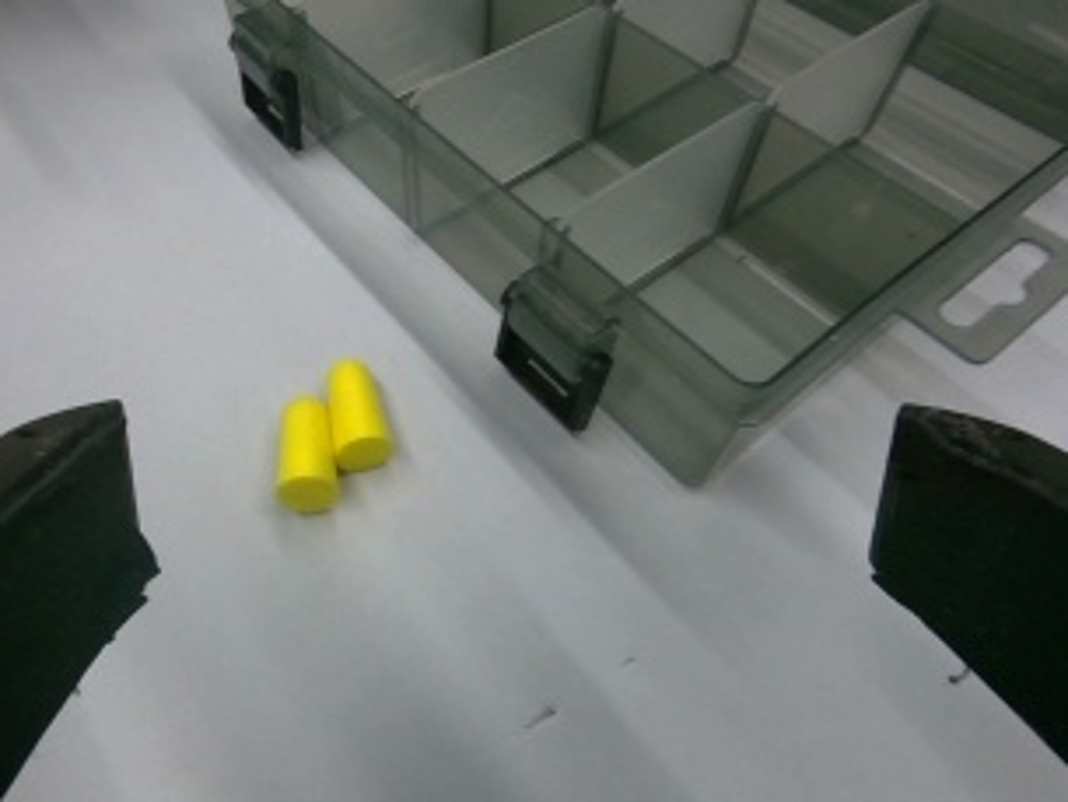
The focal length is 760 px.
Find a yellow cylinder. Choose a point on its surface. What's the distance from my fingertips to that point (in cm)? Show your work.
Where the fingertips would meet: at (499, 438), depth: about 11.2 cm
Yellow cylinder: at (362, 425), depth: about 15.7 cm
Ahead = object depth - fingertip depth = 15.7 - 11.2 = 4.5 cm
Right of the fingertips: about -2.5 cm
Down from the fingertips: about 0.1 cm
Total distance = sqrt(ahead^2 + right^2 + down^2) = sqrt(4.5^2 + (-2.5)^2 + 0.1^2) = 5.1 cm
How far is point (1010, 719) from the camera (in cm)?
13.6
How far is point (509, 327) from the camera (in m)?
0.164
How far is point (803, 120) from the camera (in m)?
0.186
